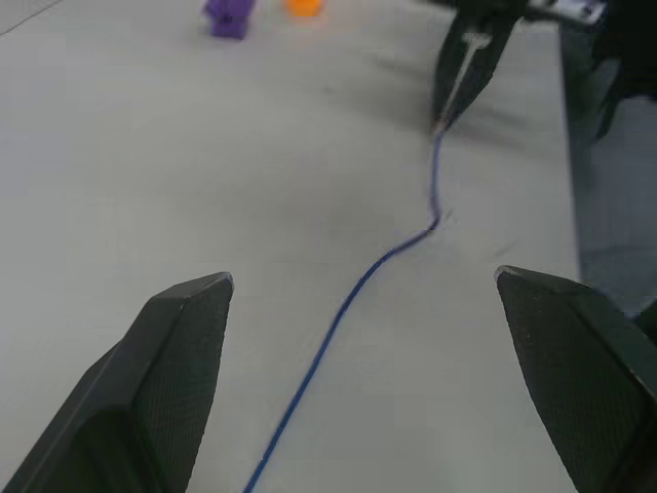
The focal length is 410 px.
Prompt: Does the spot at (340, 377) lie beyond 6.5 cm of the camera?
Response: Yep

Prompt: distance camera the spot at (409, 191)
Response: About 22.7 cm

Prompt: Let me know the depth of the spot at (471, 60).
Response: About 23.9 cm

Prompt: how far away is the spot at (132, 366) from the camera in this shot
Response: About 6.0 cm

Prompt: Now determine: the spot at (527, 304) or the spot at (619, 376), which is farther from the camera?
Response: The spot at (527, 304)

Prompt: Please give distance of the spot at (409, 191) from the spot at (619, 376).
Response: About 17.4 cm

